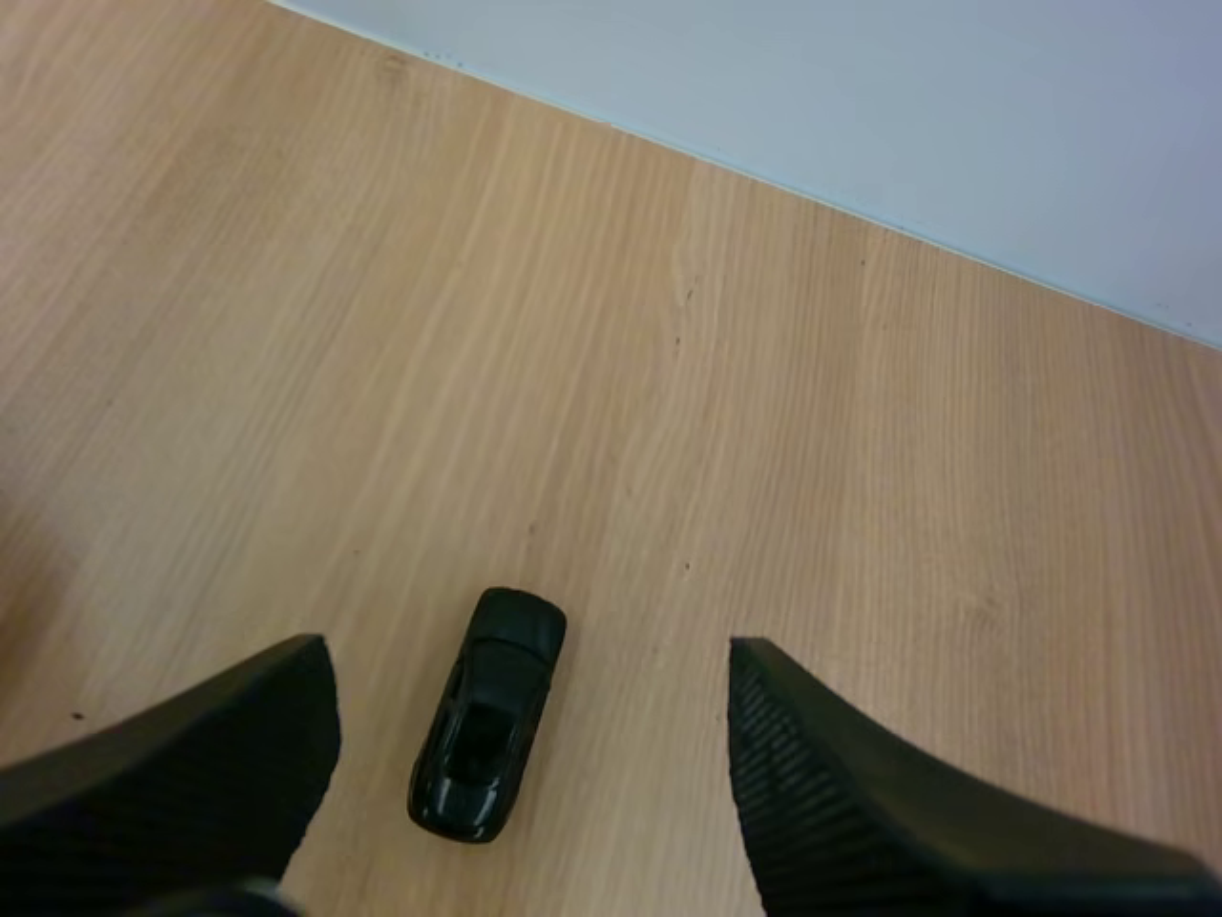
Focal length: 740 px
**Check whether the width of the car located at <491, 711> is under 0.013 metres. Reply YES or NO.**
NO

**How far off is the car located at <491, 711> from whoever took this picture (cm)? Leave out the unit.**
19.3

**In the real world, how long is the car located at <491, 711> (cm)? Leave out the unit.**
6.6

